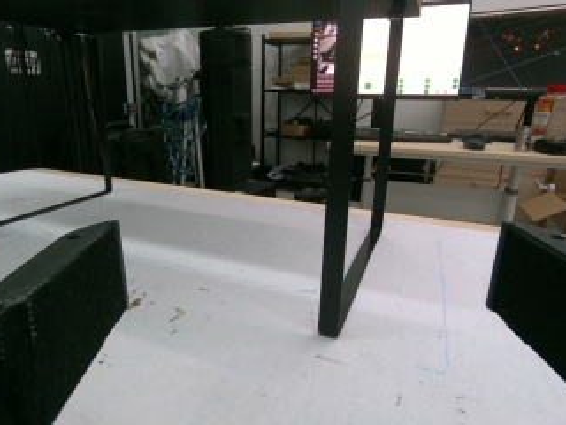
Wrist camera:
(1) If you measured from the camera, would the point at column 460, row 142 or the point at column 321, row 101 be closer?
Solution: Comparing the point at column 460, row 142 and the point at column 321, row 101, the smaller distance from the camera belongs to the point at column 460, row 142.
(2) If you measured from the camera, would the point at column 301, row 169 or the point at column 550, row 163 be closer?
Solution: Comparing the point at column 301, row 169 and the point at column 550, row 163, the smaller distance from the camera belongs to the point at column 550, row 163.
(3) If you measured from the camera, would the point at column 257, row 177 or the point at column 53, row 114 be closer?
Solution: Comparing the point at column 257, row 177 and the point at column 53, row 114, the smaller distance from the camera belongs to the point at column 53, row 114.
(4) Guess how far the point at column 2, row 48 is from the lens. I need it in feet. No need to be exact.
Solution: From the lens, the point at column 2, row 48 is about 4 ft away.
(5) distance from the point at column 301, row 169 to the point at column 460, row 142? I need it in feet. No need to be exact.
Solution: In the real scene, the point at column 301, row 169 and the point at column 460, row 142 are separated by 6 ft, point to point.
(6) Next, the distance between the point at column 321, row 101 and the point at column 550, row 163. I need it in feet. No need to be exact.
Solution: As the crow flies, the point at column 321, row 101 to the point at column 550, row 163 is 8 ft.
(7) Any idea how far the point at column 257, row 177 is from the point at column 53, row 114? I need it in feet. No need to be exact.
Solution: The estimated distance from the point at column 53, row 114 to the point at column 257, row 177 is 6 ft.
